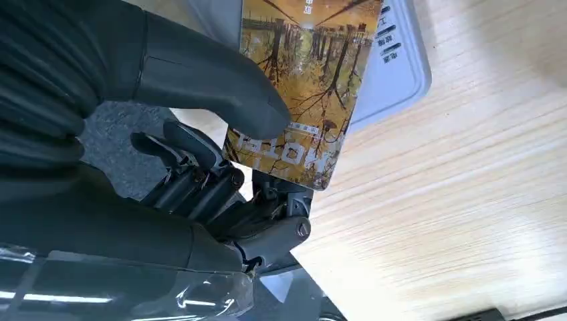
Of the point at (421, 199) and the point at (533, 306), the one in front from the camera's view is the point at (421, 199).
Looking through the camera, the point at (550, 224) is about 22.2 cm away.
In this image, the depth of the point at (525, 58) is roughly 15.5 cm.
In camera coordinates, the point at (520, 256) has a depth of 24.5 cm.
